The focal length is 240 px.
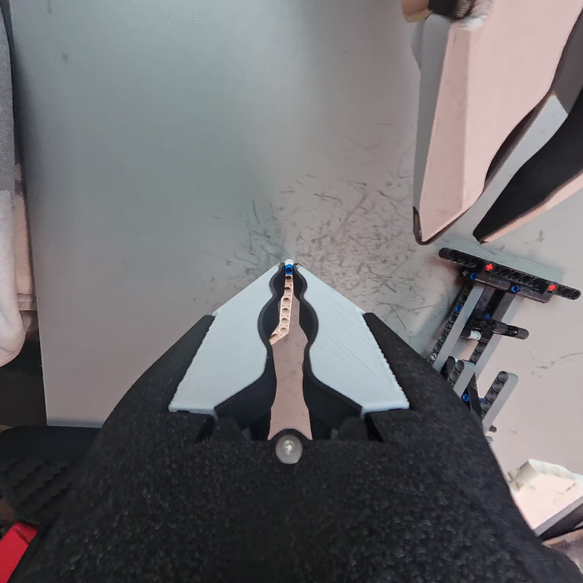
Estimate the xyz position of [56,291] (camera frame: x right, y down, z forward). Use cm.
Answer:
(-16.3, 0.0, 16.9)

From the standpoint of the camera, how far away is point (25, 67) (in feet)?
0.400

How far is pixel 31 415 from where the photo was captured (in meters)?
0.278

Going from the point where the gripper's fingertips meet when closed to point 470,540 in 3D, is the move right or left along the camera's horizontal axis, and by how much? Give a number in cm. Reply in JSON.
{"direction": "right", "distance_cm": 2.9}

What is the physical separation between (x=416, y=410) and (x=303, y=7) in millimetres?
175

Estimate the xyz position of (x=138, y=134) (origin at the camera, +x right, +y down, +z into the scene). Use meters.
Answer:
(-0.084, -0.086, 0.134)

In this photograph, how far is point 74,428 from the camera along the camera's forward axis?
21.8 cm

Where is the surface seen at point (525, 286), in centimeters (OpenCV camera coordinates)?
(15.5, -0.3, 16.2)

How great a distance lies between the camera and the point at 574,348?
19.8cm

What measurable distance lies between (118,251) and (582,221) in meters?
0.301

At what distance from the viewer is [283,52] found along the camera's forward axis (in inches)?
4.80

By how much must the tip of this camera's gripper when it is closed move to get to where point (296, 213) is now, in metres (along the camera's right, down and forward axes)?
(0.003, -0.034, 0.000)

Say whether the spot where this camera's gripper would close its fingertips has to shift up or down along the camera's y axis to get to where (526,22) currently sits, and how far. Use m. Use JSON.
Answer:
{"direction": "up", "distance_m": 0.034}

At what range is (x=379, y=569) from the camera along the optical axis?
0.038 meters

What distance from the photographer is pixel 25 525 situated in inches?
24.97

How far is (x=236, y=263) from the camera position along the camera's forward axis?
16.5cm

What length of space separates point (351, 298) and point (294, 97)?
125 millimetres

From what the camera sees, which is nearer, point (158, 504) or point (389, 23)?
point (158, 504)

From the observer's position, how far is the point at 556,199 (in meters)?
0.072

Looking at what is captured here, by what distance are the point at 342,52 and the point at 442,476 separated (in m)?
0.174

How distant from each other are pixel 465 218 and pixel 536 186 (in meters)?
0.091

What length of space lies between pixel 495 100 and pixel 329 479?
0.284 ft

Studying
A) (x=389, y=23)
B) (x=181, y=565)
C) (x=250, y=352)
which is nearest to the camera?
(x=181, y=565)

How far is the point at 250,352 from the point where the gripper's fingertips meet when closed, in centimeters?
8.2

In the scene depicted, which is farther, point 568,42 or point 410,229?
point 410,229

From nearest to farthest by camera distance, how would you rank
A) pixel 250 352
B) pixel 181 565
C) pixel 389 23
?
pixel 181 565
pixel 250 352
pixel 389 23

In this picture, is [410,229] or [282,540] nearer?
[282,540]
